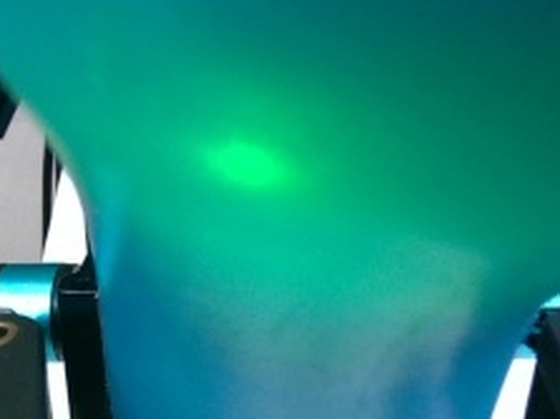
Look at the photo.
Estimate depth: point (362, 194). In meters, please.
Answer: 0.052
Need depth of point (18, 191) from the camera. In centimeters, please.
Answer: 124.1
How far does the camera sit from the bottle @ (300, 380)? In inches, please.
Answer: 2.5
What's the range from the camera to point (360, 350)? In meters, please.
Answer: 0.061
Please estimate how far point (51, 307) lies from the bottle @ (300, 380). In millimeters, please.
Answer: 42
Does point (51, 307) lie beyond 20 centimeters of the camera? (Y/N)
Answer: N
